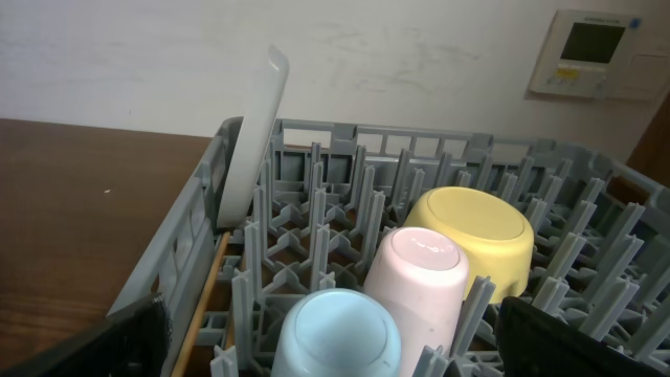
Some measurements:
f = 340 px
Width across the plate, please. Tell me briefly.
2.3 centimeters or so.

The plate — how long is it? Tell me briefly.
My estimate is 16.2 centimeters.

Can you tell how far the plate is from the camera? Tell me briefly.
27.0 centimeters or so.

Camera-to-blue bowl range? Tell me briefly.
I'd estimate 16.1 centimeters.

